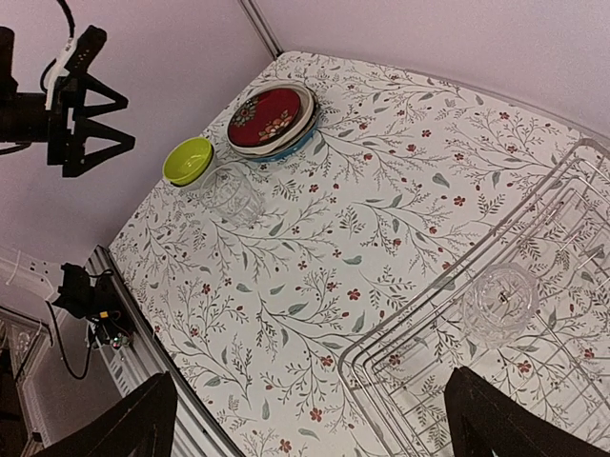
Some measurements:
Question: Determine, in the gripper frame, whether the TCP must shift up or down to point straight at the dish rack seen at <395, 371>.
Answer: down

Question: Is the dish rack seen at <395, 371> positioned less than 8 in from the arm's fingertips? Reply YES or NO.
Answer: NO

